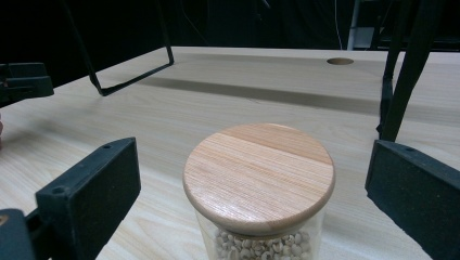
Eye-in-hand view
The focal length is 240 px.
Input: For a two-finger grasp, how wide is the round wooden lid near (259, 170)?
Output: 6 cm.
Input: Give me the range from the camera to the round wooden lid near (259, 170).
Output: 10 cm.
